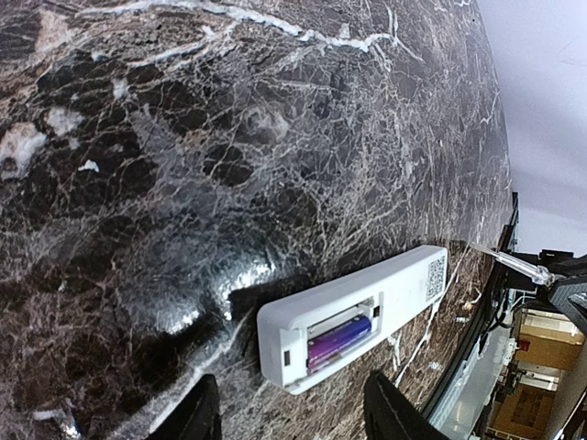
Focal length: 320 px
Input: Compute the offset of the purple battery from the fingertips (where they meet when closed) in the camera frame, x right, y down, z forward, in centimeters.
Output: (2.1, -0.5, 3.4)
Input: from the fingertips to the remote, what's the x, y, z offset in centimeters? axes are x right, y down, z forward.
Output: (3.6, -1.3, 4.7)
